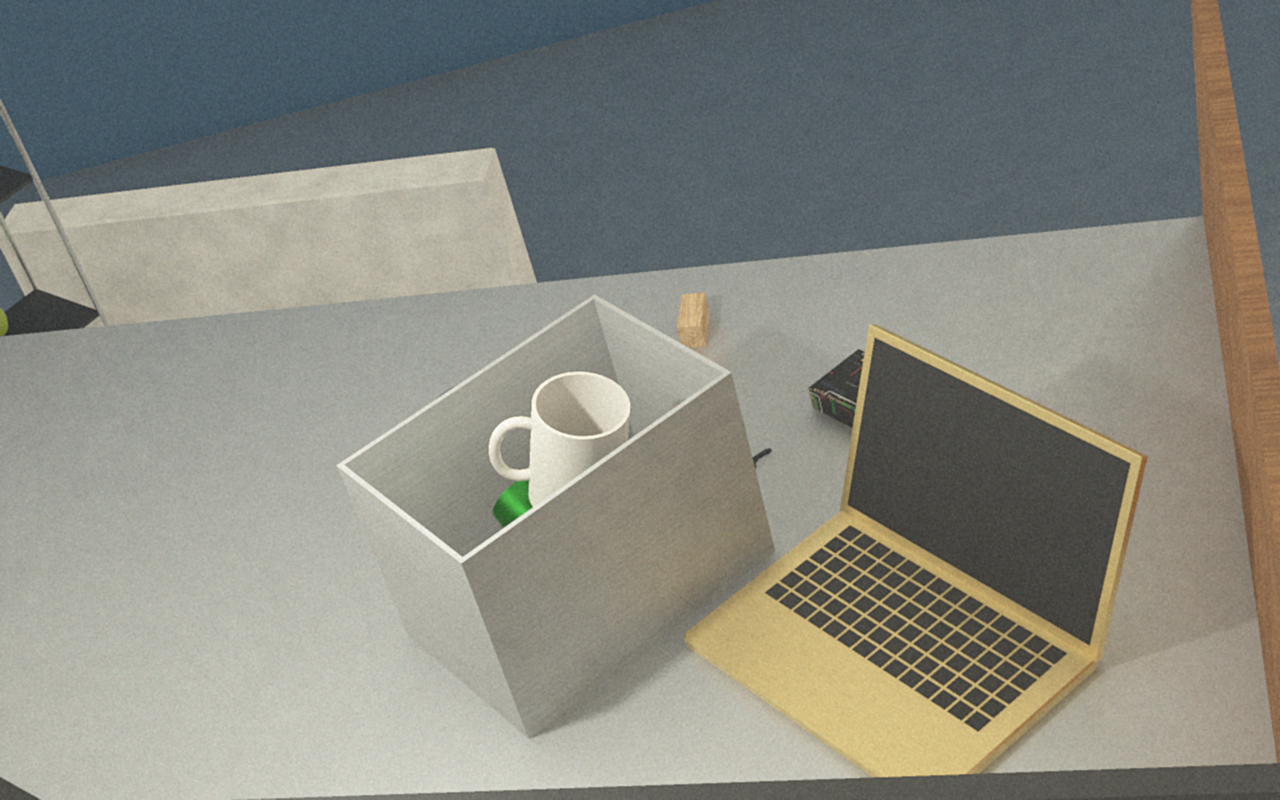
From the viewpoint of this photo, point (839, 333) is seven feet away.
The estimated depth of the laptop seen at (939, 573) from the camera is six feet.
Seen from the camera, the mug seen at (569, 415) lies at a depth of six feet.
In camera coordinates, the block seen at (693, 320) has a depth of seven feet.
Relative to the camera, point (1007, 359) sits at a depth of seven feet.
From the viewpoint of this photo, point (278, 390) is seven feet away.
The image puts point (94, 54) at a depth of fourteen feet.
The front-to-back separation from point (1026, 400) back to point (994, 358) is one foot.
